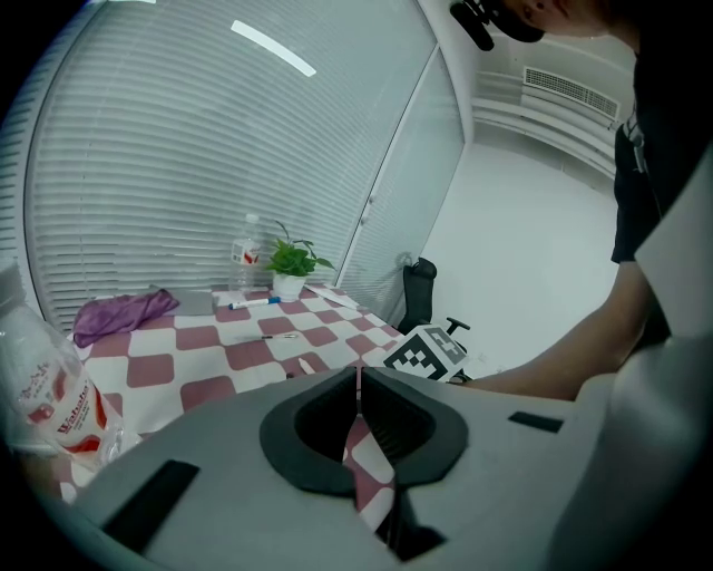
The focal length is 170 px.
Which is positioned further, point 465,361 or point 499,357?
point 499,357

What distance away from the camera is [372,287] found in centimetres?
122.3

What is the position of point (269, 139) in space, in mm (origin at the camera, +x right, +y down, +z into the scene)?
(-246, -401, 347)

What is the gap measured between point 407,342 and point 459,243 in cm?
167.9

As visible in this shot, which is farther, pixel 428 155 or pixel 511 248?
pixel 511 248

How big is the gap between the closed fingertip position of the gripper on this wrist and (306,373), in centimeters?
24.0

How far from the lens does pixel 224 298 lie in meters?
0.389

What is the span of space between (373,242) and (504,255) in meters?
1.337

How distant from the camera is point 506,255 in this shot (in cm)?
127.9

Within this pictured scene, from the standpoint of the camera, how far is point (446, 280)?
157.0 centimetres

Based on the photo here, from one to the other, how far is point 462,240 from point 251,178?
172.4 cm

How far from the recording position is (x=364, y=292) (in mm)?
1175

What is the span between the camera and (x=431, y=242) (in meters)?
1.607

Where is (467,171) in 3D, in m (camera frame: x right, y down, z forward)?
(1.140, -1.186, 1.374)

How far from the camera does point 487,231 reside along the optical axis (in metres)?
1.349

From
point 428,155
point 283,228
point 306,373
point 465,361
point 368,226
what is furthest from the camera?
point 428,155

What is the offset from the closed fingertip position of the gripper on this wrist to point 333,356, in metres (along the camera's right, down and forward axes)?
(-0.064, 0.112, 0.257)

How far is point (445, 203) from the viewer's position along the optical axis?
1511 millimetres

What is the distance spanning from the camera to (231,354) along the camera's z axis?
25.7 centimetres

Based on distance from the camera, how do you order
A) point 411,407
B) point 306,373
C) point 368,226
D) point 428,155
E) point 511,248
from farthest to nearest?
point 511,248
point 428,155
point 368,226
point 306,373
point 411,407

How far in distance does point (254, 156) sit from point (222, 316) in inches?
16.69

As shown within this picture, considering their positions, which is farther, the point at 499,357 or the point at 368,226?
the point at 499,357

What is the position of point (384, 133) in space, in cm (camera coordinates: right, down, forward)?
(12.2, -69.0, 60.7)

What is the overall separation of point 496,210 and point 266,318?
1.993 metres

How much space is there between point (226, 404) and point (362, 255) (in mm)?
919

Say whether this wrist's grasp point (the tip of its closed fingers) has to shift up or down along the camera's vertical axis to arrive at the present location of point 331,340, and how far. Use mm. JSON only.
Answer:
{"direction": "down", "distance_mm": 91}

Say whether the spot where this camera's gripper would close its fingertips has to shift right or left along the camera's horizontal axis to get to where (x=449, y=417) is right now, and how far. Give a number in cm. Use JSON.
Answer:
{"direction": "right", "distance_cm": 2.7}
